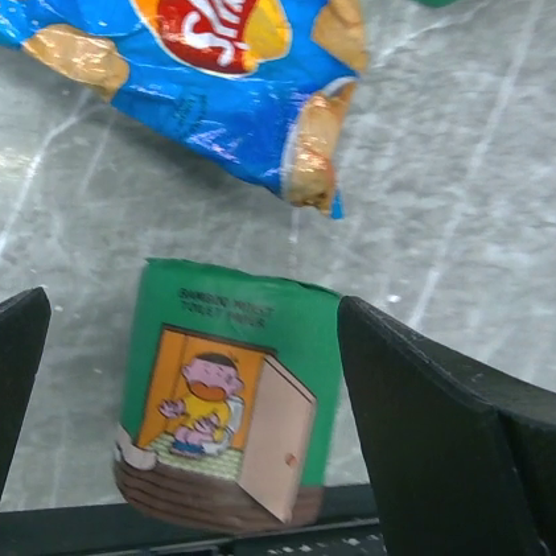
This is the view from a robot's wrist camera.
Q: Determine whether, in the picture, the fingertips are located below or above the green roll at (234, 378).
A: Above.
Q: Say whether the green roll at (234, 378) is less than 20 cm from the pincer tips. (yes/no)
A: Yes.
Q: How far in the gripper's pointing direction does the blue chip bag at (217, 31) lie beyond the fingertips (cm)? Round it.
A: 16 cm.
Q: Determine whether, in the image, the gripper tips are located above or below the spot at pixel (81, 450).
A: Above.
